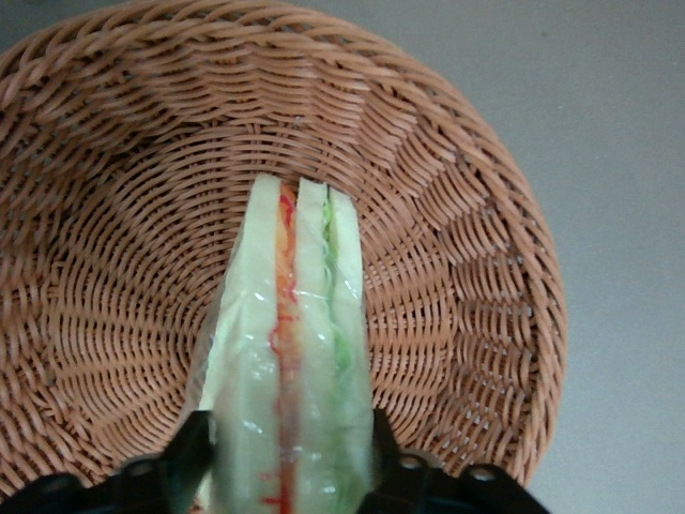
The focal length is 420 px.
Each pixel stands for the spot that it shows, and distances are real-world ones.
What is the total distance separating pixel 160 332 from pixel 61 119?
0.356ft

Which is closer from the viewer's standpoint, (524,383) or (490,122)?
(524,383)

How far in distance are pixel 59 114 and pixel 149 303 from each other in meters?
0.10

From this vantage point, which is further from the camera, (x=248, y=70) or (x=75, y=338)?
(x=75, y=338)

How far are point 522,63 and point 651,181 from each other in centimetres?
9.6

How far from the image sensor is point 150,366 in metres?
0.22

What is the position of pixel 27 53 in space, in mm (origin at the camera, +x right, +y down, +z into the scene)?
(-118, -78, 154)

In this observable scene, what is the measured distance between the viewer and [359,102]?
178mm

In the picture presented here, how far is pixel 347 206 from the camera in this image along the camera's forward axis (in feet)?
0.61

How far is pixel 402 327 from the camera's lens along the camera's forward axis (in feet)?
0.71

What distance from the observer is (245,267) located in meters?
0.16

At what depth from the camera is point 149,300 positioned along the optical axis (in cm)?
21.4

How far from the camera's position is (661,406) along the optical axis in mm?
248

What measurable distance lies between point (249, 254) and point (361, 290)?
0.05 metres

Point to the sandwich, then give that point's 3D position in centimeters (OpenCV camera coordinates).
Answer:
[289,342], at (-2.0, 2.8, 14.6)

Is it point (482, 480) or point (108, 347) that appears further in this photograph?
point (108, 347)

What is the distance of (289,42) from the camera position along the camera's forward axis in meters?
0.16

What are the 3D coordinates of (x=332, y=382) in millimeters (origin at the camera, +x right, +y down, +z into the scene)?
(-5, 42, 145)
